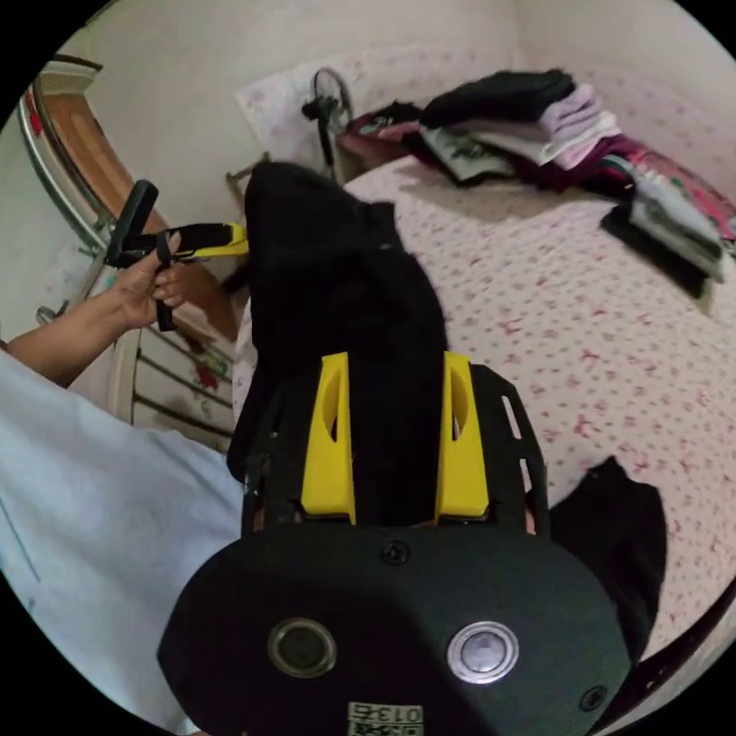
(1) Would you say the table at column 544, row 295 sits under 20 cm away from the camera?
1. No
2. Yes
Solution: 1. No
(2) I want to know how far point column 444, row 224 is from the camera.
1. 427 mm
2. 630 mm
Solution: 1. 427 mm
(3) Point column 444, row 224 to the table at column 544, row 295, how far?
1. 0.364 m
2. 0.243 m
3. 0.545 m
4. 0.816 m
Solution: 2. 0.243 m
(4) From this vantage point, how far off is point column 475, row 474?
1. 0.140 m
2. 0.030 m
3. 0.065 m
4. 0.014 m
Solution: 3. 0.065 m
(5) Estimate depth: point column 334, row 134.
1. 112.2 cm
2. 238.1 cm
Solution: 1. 112.2 cm
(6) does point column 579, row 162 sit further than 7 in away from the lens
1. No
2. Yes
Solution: 2. Yes
